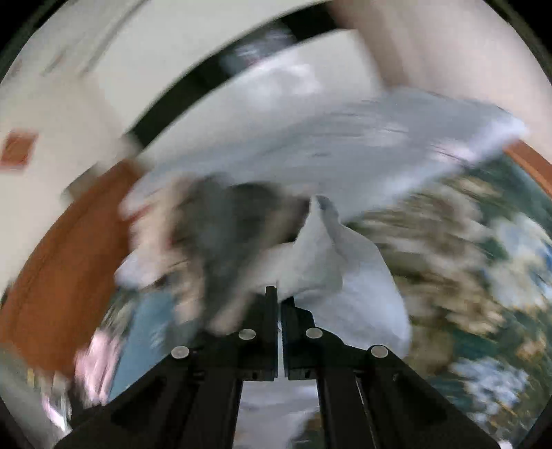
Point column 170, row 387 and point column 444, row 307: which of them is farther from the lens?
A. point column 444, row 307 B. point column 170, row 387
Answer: A. point column 444, row 307
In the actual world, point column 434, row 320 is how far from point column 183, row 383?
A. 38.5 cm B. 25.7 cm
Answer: B. 25.7 cm
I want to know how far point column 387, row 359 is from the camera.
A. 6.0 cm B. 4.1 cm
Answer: A. 6.0 cm
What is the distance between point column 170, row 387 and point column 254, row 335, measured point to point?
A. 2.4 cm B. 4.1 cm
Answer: B. 4.1 cm
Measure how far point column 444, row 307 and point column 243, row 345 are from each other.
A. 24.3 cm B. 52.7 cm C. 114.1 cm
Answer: A. 24.3 cm
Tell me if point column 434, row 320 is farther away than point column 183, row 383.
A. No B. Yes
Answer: B. Yes
